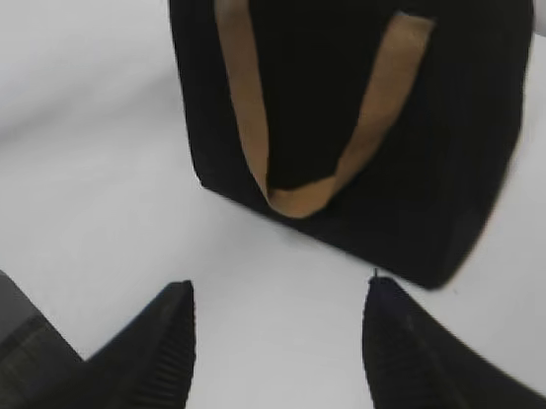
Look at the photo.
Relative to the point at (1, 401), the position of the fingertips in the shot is higher.
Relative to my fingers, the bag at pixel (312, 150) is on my right.
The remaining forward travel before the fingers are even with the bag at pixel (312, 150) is 21.9 centimeters.
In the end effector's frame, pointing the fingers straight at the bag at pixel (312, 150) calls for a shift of 2.6 centimeters to the right and 2.1 centimeters down.
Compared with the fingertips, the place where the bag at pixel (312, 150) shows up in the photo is higher.
